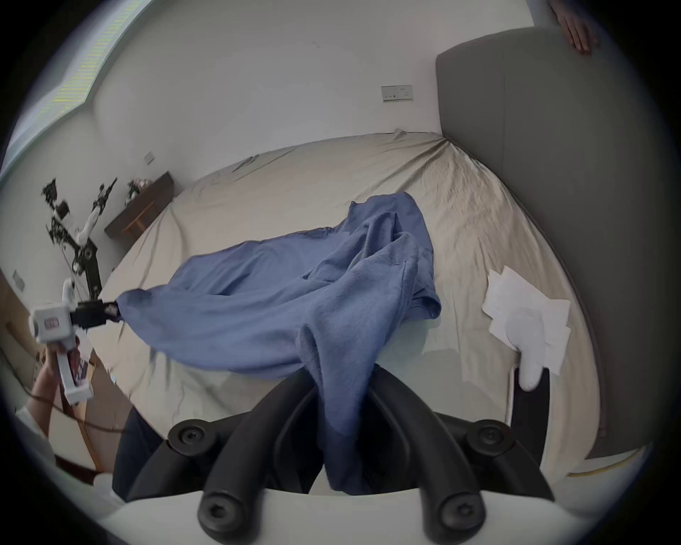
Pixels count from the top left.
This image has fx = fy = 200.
[request] Can you estimate how far the spot at [431, 394] is from the spot at [512, 312]? In millimeters, please.
[reply] approx. 180 mm
[request] Depth estimate for the spot at [512, 312], please. In millimeters, please.
[reply] approx. 235 mm
[request] Can you tell how far the spot at [458, 122] is from the camera? In millimeters, please.
[reply] approx. 647 mm
[request] Please estimate how far the spot at [319, 151] lies from the spot at [458, 122]. In millimeters, please.
[reply] approx. 714 mm
[request] Give me the range from the camera to the spot at [431, 394]. In millimeters, please.
[reply] approx. 209 mm
[request] distance from camera to the spot at [478, 274]? In millimeters, please.
[reply] approx. 298 mm
[request] Which has the larger distance to the camera, the spot at [298, 170] or the spot at [319, 151]?
[reply] the spot at [319, 151]
[request] Given 200 mm, is the spot at [445, 204] nearer the camera than that?
[reply] no
